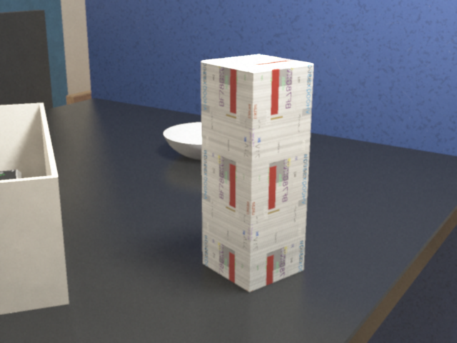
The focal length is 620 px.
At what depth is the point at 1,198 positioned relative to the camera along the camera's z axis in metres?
0.51

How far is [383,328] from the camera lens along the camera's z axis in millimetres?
1143

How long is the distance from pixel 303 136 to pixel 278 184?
0.05 meters

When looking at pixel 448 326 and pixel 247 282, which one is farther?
pixel 448 326

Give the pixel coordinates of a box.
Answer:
(255, 166)

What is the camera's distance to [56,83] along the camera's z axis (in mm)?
3843

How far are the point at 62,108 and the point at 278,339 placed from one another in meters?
0.92

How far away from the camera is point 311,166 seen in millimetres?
932

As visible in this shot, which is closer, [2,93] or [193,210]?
[193,210]

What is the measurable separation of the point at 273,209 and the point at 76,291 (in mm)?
197

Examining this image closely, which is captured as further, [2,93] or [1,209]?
[2,93]

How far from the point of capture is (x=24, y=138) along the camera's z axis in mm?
786

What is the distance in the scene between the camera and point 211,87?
557 mm

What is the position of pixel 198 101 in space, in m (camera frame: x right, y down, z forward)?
(-0.061, -0.141, 1.238)

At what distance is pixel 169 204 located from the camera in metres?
0.78

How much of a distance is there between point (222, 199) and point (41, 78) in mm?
1015

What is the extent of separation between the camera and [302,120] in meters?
0.56

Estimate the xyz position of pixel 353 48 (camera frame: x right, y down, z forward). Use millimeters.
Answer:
(209, -204, 1032)
